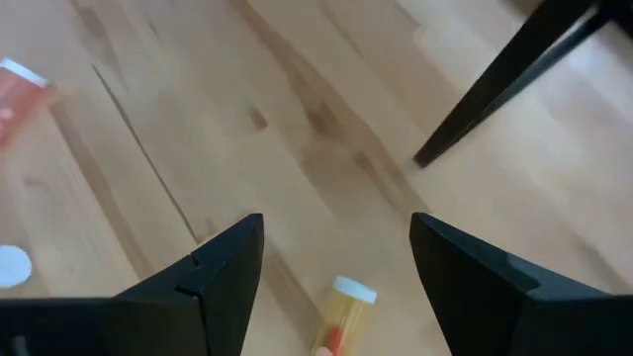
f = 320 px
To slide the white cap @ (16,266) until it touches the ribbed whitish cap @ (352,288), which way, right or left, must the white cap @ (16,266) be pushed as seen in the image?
right

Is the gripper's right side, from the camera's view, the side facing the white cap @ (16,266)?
no

